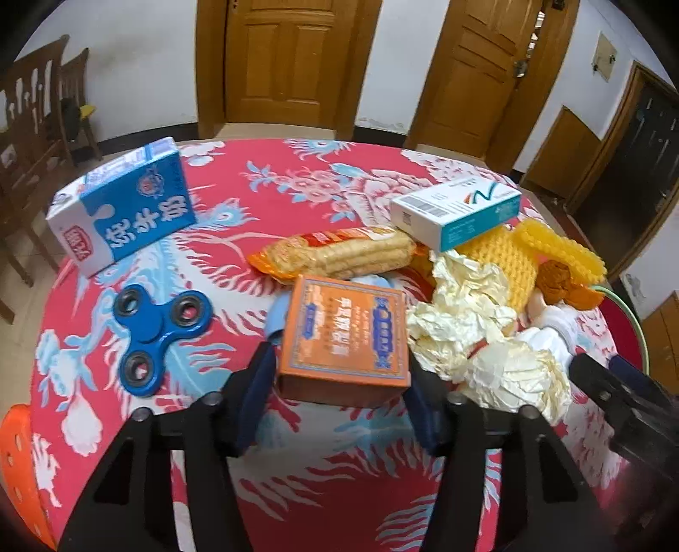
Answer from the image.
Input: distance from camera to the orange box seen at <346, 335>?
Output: The depth of the orange box seen at <346, 335> is 9.9 cm.
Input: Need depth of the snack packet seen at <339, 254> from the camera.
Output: Measured from the camera, the snack packet seen at <339, 254> is 13.7 cm away.
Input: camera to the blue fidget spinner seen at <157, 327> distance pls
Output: From the lens, the blue fidget spinner seen at <157, 327> is about 11.8 cm away.
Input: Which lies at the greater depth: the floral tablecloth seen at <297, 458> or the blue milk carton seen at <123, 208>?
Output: Between the floral tablecloth seen at <297, 458> and the blue milk carton seen at <123, 208>, the one lying at greater depth is the blue milk carton.
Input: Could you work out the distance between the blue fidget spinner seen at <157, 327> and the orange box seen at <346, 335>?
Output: distance from the blue fidget spinner seen at <157, 327> to the orange box seen at <346, 335> is roughly 10.4 cm
